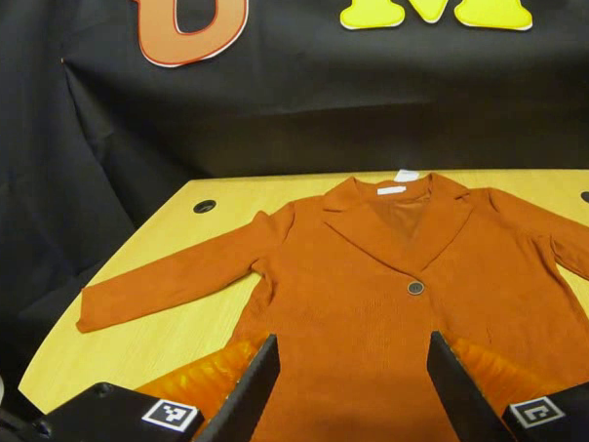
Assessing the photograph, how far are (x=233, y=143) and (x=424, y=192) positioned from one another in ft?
1.41

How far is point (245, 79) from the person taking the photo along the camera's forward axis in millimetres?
549

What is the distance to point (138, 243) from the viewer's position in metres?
0.61

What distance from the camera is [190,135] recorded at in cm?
68.7

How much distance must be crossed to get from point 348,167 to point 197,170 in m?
0.39

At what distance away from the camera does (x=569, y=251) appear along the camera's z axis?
32.3 centimetres

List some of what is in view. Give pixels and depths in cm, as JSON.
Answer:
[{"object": "bench", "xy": [145, 341], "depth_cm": 37.4}, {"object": "orange jacket", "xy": [370, 341], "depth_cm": 31.4}]

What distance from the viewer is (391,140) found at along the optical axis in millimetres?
563

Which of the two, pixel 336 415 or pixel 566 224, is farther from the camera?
pixel 566 224

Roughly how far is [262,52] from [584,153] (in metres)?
0.71

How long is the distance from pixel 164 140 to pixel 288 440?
0.75m

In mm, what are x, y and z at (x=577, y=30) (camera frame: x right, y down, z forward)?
(478, -397, 272)

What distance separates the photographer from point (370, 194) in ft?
1.88

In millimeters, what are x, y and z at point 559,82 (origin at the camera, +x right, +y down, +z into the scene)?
(462, -291, 356)

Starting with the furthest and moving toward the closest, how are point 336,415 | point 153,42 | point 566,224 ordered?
point 153,42 > point 566,224 > point 336,415

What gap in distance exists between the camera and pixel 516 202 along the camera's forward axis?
1.454 feet

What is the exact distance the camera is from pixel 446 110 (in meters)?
0.48

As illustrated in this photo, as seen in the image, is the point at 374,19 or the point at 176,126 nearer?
the point at 374,19
